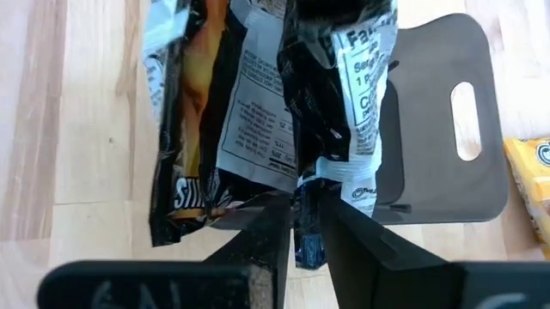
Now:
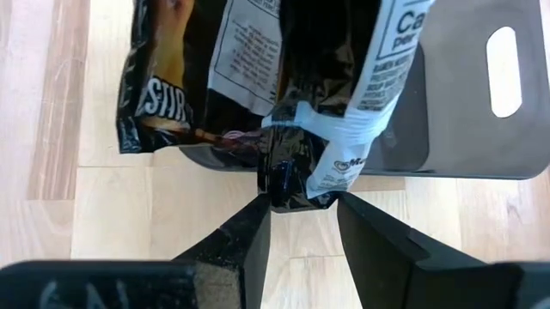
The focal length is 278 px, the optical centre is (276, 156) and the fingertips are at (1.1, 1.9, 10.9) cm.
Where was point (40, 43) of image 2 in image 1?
[12, 79]
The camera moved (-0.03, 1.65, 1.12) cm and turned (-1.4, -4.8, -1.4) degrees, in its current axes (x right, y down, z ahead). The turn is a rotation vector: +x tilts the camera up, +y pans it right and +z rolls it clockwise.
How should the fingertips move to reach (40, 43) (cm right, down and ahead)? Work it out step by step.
In image 1: (12, 79)
Lens distortion: small
Without the rotation = (12, 79) rotated by (1.4, 4.8, 1.4) degrees = (53, 72)
Shift in y = 72 - 43 = 29 px
Pixels from centre = 72 - 156 = -84 px
Depth = (focal length * move down - pixels from centre * move ahead) / shift = (278 * 1.65 - (-84) * 1.12) / 29 = (458.7 - (-94.08)) / 29 = 552.78 / 29 = 19.1 cm
Right of the camera ≈ -16.4 cm
Down from the camera ≈ -7.9 cm
From the fingertips = (right, down, depth) - fingertips = (-16.4, -7.9, 19.1) - (1.1, 1.9, 10.9) = (-17.5, -9.8, 8.2) cm
Between the fingers? no
